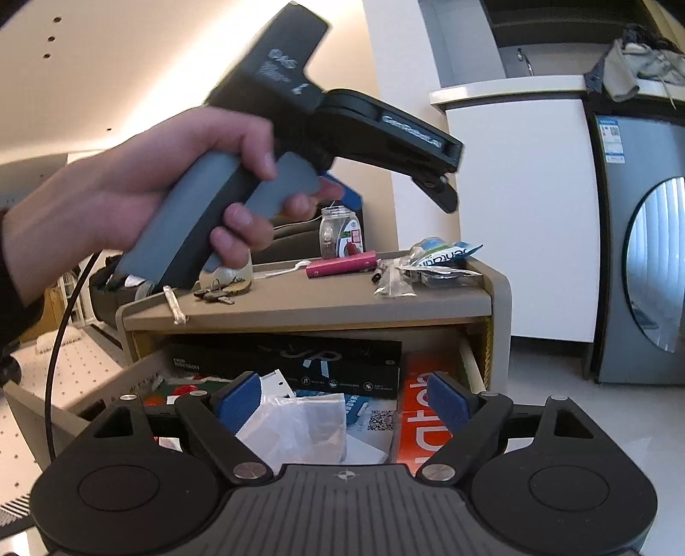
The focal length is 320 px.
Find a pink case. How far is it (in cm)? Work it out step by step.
Position in the image: (362, 261)
Opposite edges: (306, 271), (376, 259)
Size in pixels = sqrt((376 - 306)**2 + (271 - 259)**2) = 71 px
Physical size ~ 10.3 cm
Depth = focal length * physical size / size in pixels = 320 * 10.3 / 71 = 46.4 cm
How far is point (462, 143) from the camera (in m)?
0.155
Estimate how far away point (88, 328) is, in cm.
235.6
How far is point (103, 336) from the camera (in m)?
2.029
